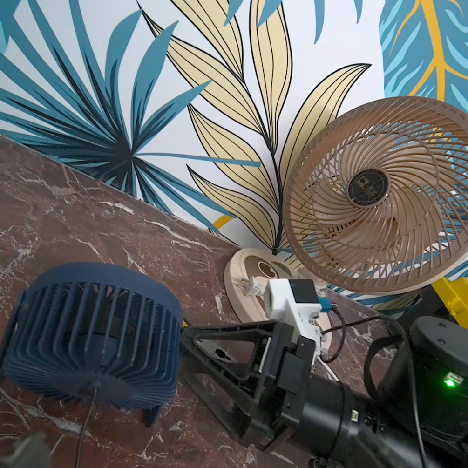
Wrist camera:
If the arm picks up objects in order from the left of the image to the right, which does it grab first, the small navy desk fan at (89, 337) or the larger beige fan at (389, 191)?
Answer: The small navy desk fan.
If you rotated this photo by 180 degrees, would the larger beige fan at (389, 191) be the lower of the two, compared with the small navy desk fan at (89, 337)?
Answer: Yes.
If the arm drove the camera straight at either of the small navy desk fan at (89, 337) or the larger beige fan at (389, 191) at the same speed, which would leave more time to stop before impact?
Answer: The larger beige fan.
If the small navy desk fan at (89, 337) and the larger beige fan at (389, 191) are sorted by x with reverse=True, which ends up last, the small navy desk fan at (89, 337) or the larger beige fan at (389, 191)?
Answer: The small navy desk fan.
Discarding the one that sits lower in the picture, which of the larger beige fan at (389, 191) or the small navy desk fan at (89, 337) is kept?
Answer: The larger beige fan.
